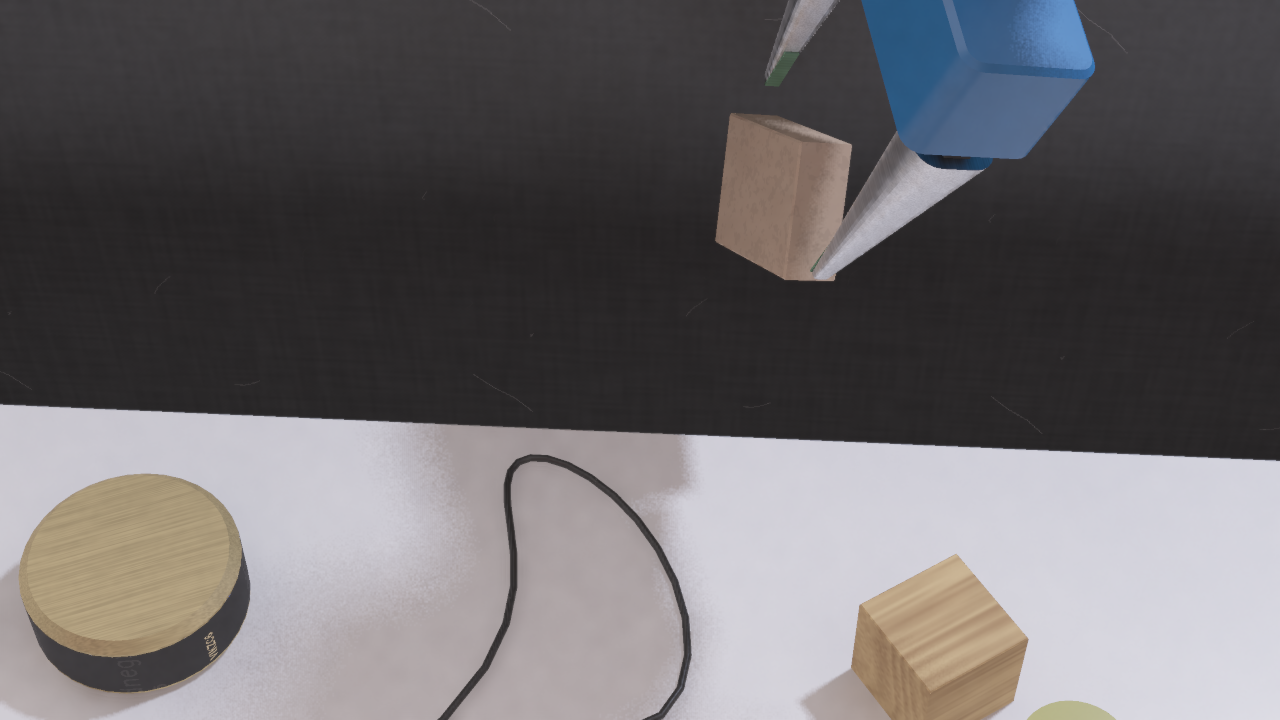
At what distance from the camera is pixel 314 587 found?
0.896 metres

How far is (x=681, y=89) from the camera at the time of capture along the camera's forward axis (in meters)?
0.949

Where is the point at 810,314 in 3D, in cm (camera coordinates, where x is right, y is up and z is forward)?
(8.0, 2.1, 105.5)

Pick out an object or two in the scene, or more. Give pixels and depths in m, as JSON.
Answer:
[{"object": "box", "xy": [781, 193], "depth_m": 0.859}]

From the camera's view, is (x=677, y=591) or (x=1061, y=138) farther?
(x=1061, y=138)

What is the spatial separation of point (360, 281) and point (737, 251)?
232 mm

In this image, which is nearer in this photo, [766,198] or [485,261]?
[766,198]

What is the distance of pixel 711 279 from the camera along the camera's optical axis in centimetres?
104.0

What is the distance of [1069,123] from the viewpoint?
37.46 inches

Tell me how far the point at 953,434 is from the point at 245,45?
40.3cm

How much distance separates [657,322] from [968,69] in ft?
1.245

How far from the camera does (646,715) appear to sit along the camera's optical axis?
858mm

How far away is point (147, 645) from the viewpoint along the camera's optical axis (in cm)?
84.0

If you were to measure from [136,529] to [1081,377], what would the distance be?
0.461 metres

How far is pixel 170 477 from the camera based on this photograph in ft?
2.919

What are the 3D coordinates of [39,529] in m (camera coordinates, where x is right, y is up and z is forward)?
(-0.233, -0.066, 0.871)

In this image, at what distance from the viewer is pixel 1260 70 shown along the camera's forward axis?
3.027 feet

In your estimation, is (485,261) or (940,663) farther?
(485,261)
